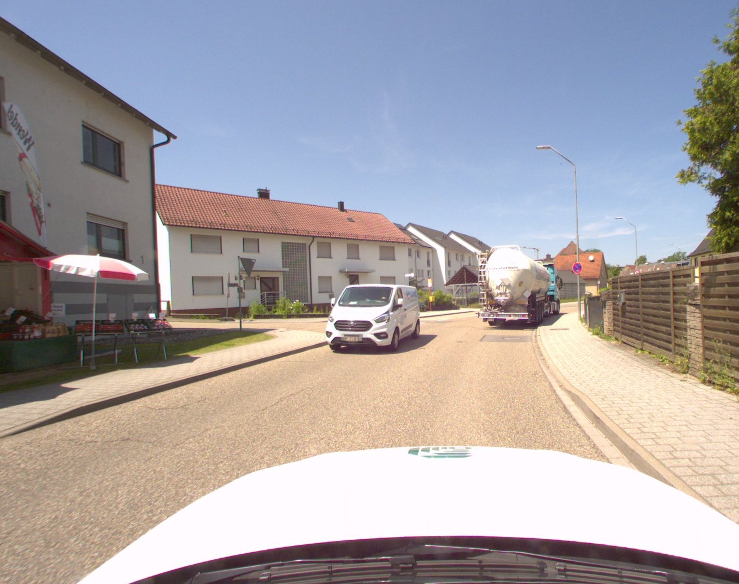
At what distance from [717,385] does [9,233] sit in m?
12.5

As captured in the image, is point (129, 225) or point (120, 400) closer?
point (120, 400)

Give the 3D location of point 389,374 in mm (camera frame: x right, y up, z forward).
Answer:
(438, -1625, 7843)

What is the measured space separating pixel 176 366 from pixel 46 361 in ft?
7.69

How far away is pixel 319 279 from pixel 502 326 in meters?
18.0

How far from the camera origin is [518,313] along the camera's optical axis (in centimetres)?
1646

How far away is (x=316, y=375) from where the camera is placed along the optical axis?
802 cm

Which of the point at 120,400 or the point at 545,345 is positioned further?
the point at 545,345

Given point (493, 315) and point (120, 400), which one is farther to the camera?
point (493, 315)

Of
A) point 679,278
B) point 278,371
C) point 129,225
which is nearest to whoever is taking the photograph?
point 679,278

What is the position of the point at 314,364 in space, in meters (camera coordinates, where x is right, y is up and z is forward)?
(-1.17, -1.63, 9.21)

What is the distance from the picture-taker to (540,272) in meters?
20.7

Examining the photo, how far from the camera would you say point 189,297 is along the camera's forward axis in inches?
1087

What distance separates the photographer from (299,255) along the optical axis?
31.8m

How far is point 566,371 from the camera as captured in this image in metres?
7.15

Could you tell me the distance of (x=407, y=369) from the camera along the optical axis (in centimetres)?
839

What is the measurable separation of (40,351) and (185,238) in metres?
20.0

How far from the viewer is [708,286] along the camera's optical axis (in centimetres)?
496

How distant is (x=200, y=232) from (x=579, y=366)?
1029 inches

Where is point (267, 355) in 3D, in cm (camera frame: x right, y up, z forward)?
(-235, -152, 992)

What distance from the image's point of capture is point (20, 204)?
11.6 m

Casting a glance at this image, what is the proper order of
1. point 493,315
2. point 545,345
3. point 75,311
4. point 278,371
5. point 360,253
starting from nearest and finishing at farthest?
point 278,371
point 545,345
point 75,311
point 493,315
point 360,253

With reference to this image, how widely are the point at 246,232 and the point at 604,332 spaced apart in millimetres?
24536
